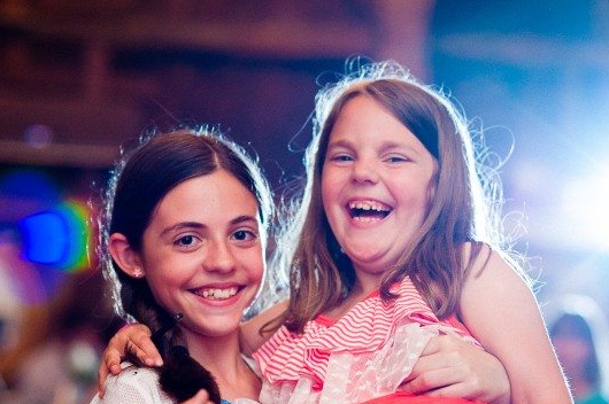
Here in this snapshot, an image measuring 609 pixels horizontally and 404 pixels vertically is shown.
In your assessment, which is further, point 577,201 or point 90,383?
point 577,201

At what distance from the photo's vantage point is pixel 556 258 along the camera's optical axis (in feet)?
24.2

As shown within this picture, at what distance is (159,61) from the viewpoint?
24.5 ft

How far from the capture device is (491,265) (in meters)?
1.67

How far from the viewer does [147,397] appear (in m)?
1.51

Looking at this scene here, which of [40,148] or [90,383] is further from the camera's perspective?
[40,148]

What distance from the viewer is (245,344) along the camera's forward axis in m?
1.98

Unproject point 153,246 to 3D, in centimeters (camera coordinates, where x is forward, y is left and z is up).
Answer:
(168, 27, -8)

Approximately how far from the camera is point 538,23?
7.59m

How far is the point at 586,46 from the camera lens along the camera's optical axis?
24.6 ft

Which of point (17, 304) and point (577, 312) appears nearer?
point (577, 312)

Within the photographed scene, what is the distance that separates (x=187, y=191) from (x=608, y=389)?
3088mm

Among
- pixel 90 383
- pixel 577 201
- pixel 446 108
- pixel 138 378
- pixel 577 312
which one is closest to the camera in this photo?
pixel 138 378

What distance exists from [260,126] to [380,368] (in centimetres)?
573

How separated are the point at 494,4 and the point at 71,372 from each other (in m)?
4.37

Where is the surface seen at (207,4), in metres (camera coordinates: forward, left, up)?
(7.45, 0.77, 1.56)

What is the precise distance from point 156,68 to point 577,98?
337cm

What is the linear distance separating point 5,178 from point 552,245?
14.3 ft

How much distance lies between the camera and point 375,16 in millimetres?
7171

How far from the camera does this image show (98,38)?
7.38 meters

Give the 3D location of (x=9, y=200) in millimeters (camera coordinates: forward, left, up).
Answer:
(7550, 2357, 13)

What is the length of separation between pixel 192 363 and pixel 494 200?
0.89 m

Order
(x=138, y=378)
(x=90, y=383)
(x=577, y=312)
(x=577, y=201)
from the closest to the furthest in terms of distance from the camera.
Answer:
(x=138, y=378) → (x=577, y=312) → (x=90, y=383) → (x=577, y=201)
